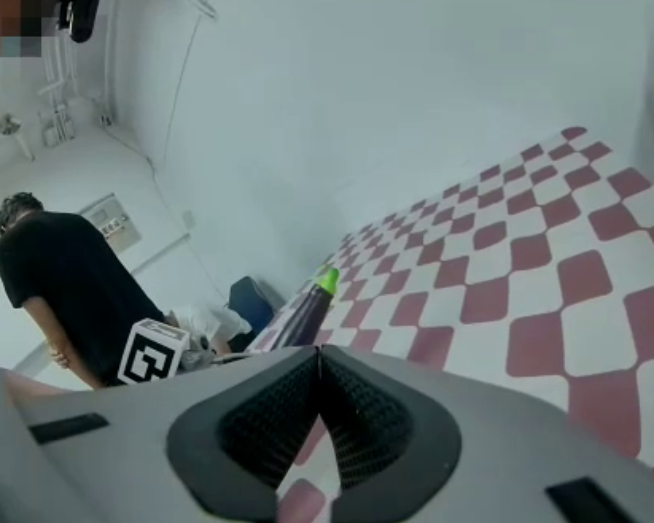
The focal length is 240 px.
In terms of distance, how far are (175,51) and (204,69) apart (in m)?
0.313

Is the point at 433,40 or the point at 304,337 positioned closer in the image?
the point at 304,337

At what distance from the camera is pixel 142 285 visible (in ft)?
6.096

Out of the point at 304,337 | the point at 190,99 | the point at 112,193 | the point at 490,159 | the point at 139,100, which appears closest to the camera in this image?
the point at 304,337

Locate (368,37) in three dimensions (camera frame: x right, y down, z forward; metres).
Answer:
(0.137, -0.702, 0.561)

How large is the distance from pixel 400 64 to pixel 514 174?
474mm

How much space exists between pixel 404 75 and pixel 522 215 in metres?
0.552

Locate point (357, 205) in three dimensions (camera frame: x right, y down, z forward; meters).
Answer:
(0.134, -0.244, 1.032)

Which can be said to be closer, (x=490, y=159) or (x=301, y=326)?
(x=301, y=326)

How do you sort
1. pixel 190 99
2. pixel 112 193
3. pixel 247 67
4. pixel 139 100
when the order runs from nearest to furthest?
pixel 247 67 < pixel 190 99 < pixel 139 100 < pixel 112 193

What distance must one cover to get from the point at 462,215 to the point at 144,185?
262.1 cm

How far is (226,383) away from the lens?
0.251ft

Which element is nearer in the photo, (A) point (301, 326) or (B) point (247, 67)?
(A) point (301, 326)

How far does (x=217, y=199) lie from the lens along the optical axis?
162.8cm

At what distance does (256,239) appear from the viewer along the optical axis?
1660 mm

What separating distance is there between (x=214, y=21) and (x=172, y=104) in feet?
2.370

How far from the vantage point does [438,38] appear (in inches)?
18.79

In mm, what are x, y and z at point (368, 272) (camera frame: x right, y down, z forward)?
(116, 32, 671)

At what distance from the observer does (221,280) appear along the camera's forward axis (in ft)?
7.527

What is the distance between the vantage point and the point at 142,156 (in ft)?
6.325

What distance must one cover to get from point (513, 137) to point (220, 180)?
1.577 meters

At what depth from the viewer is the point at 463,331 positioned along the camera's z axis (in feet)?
1.007

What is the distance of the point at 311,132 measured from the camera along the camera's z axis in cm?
90.8
